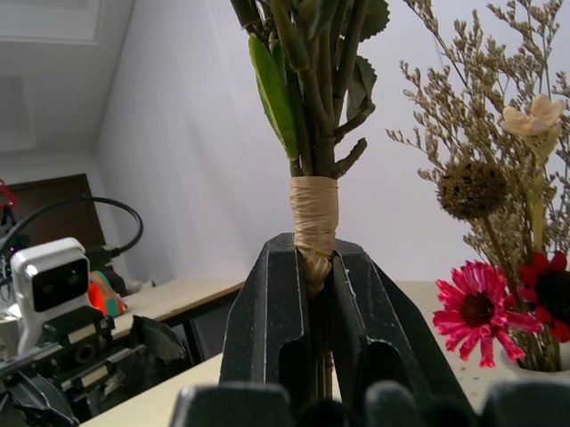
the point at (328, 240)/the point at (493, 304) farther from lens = the point at (493, 304)
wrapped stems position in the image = (314, 222)
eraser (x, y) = not in frame
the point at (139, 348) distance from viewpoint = 248 millimeters
